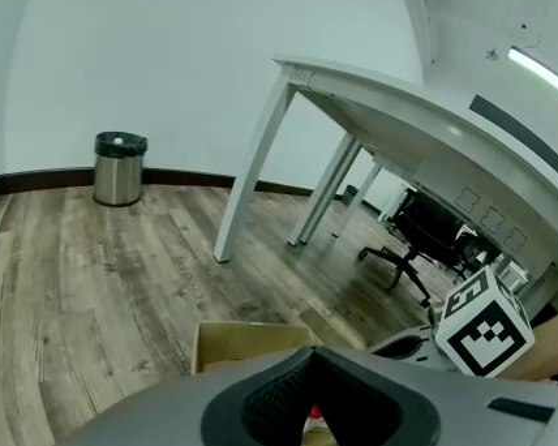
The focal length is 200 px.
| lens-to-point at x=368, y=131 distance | 78 centimetres. |
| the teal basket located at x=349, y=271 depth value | Teal basket not found. |
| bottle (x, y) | No bottle in this image. |
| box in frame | YES. |
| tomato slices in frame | NO. |
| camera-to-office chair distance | 119 centimetres. |
